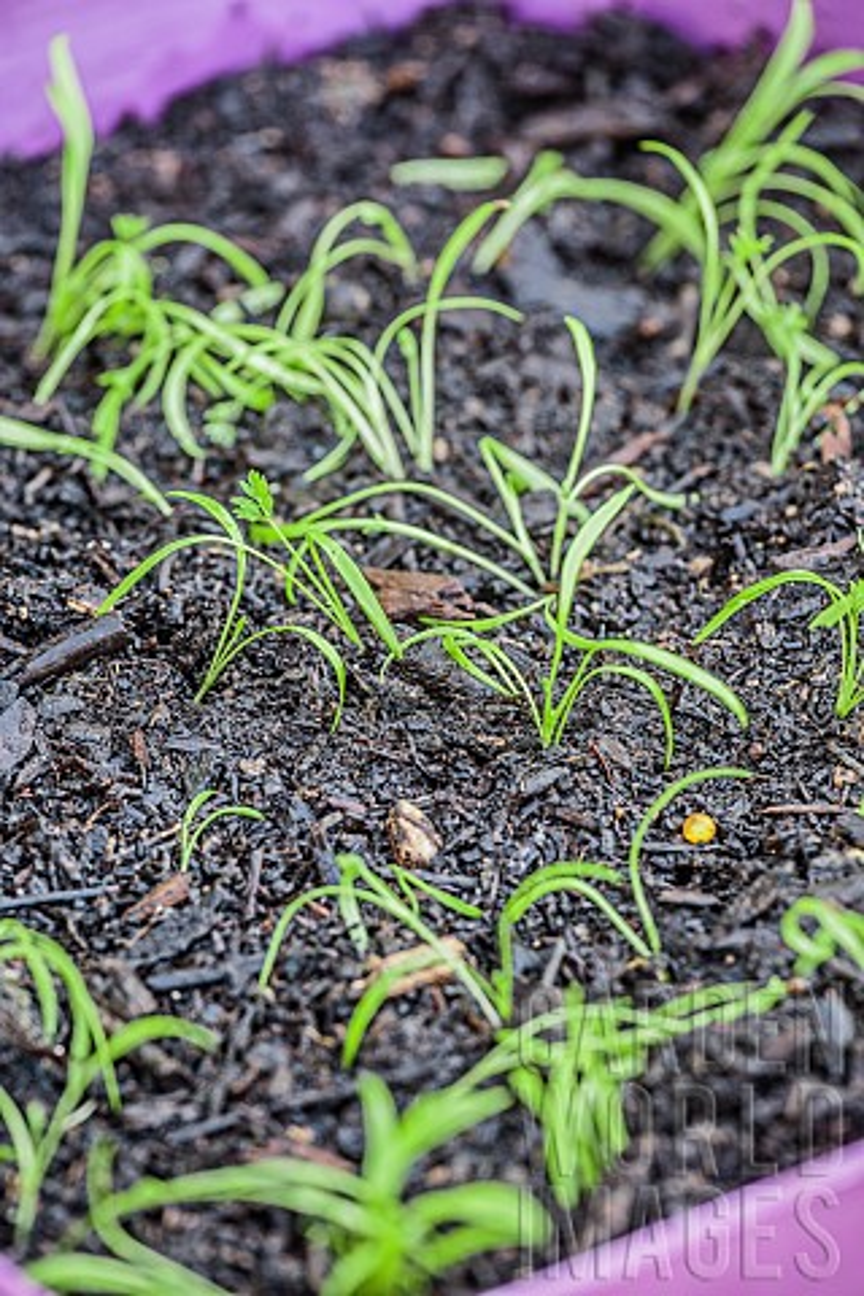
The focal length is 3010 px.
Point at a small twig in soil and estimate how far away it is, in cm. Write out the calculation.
Location: (76, 649)
Opposite edges: (20, 679), (125, 627)
Size in pixels = √((125 − 20)² + (679 − 627)²) = 117 px
True size ≈ 1.5 cm
Distance = focal length × true size / size in pixels = 3010 × 1.5 / 117 = 38.6 cm
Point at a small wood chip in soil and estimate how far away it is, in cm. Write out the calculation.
Location: (419, 595)
Opposite edges: (365, 576), (473, 606)
Size in pixels = √((473 − 365)² + (606 − 576)²) = 112 px
True size ≈ 1.5 cm
Distance = focal length × true size / size in pixels = 3010 × 1.5 / 112 = 40.3 cm
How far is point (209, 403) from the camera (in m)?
0.437
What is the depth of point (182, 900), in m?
0.365
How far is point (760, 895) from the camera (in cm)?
36.0
